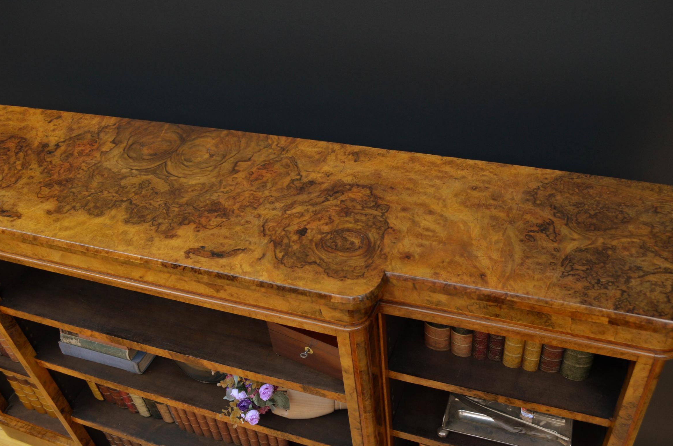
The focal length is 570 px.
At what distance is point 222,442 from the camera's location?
203 centimetres

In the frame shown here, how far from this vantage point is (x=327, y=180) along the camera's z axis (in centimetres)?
143

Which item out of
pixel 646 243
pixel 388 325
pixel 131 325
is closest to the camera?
pixel 646 243

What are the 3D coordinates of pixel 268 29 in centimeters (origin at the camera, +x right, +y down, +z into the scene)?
(-20, -56, 167)

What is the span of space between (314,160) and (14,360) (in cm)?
162

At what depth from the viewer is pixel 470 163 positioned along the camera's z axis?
1429 mm

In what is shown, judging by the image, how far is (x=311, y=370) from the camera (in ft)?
4.97

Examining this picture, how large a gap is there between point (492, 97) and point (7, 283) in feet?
5.22

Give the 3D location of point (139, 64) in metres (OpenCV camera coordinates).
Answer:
(-0.66, -0.53, 1.92)

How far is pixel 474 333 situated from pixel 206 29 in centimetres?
118

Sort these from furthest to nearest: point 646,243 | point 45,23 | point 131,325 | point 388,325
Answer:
1. point 45,23
2. point 131,325
3. point 388,325
4. point 646,243

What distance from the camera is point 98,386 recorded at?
2.09 m

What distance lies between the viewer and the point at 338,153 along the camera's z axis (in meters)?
1.51

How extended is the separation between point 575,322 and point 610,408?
1.10ft

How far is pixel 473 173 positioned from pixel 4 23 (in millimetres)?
1773

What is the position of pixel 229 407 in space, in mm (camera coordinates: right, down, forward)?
(-328, 565, 1745)

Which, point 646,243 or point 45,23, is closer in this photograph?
point 646,243

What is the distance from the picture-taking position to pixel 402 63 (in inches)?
61.8

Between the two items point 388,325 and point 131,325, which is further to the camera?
point 131,325

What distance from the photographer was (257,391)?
1707 millimetres

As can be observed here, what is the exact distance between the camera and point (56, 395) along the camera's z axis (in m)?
2.06

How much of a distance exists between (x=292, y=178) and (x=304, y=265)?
32 cm

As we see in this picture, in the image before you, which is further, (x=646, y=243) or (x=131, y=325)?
(x=131, y=325)
